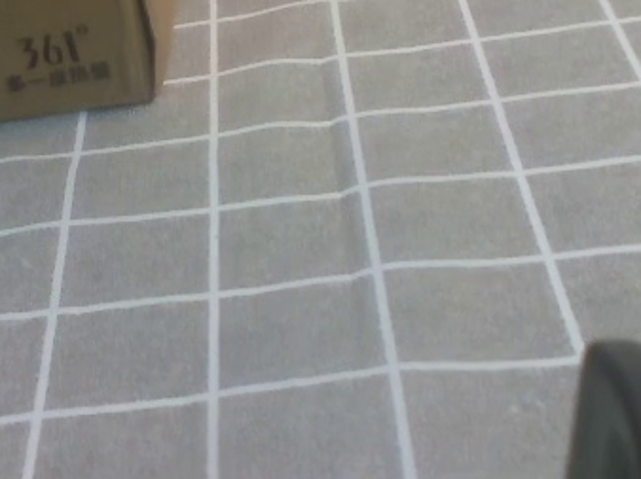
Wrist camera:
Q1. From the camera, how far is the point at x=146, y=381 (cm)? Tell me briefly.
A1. Close to 30.8 centimeters.

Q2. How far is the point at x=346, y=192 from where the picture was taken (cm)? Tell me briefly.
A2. Somewhere near 36.0 centimeters.

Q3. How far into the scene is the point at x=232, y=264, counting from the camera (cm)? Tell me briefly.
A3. About 34.0 centimeters from the camera.

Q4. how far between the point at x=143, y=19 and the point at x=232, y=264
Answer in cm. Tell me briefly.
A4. About 10.1 centimeters apart.

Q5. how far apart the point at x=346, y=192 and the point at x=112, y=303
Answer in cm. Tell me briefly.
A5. approx 8.2 centimeters

